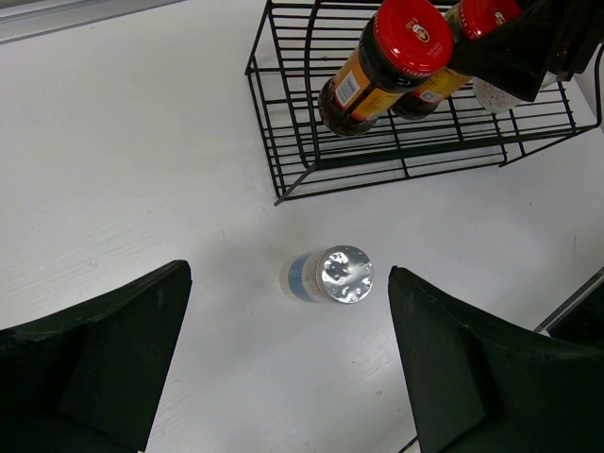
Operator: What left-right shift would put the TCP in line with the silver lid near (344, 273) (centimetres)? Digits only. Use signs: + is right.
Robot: +4.7
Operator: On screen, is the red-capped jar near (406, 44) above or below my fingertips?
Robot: Above
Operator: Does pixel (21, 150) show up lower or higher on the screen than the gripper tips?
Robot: Higher
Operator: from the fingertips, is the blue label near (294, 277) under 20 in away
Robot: Yep
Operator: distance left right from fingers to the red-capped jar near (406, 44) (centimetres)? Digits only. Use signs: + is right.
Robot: +8.1
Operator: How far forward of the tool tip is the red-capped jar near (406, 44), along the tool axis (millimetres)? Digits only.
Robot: 195
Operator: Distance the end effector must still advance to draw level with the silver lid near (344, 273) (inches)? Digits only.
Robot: 4.6
